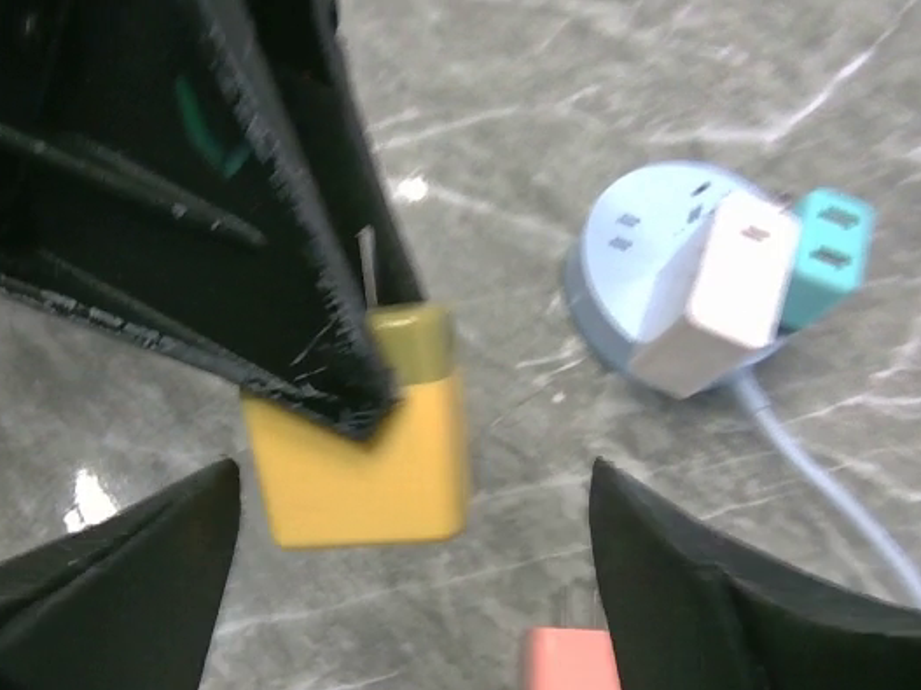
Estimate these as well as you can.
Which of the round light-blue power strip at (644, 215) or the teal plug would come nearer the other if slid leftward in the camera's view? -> The teal plug
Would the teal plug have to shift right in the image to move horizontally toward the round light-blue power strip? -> No
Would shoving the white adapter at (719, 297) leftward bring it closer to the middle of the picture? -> Yes
